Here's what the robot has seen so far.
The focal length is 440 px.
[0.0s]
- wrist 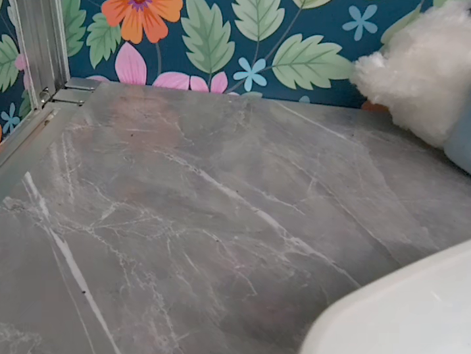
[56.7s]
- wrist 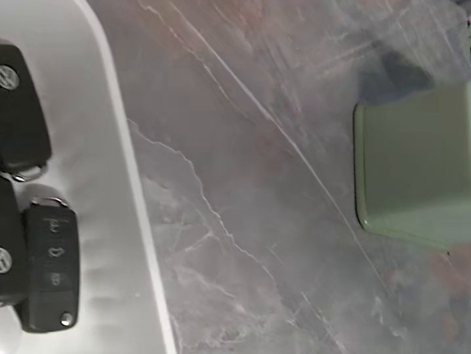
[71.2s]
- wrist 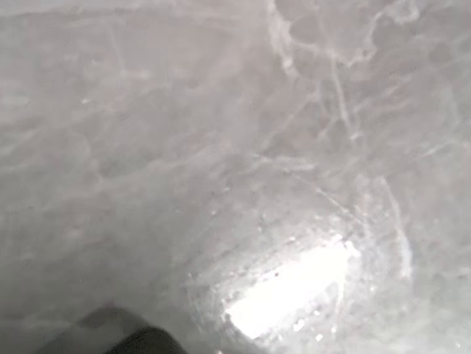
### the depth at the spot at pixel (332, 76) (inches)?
5 in

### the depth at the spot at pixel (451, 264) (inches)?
5 in

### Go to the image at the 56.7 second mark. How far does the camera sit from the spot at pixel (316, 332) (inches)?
16 in

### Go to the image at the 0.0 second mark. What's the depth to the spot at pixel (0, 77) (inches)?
16 in

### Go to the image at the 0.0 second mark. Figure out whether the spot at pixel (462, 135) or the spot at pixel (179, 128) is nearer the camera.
the spot at pixel (462, 135)

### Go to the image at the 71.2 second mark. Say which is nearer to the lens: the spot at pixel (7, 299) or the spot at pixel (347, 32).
the spot at pixel (7, 299)

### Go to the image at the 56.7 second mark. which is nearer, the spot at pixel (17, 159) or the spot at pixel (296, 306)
the spot at pixel (17, 159)

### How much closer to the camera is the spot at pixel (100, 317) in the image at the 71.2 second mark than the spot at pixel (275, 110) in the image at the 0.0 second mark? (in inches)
13 in

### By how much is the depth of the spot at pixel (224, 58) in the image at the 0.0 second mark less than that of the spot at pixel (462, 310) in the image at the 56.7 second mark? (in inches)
7 in

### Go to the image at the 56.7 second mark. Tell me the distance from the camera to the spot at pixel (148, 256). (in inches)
8 in

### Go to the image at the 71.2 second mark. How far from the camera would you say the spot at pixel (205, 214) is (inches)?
4 in

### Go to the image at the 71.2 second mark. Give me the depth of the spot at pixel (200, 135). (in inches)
4 in

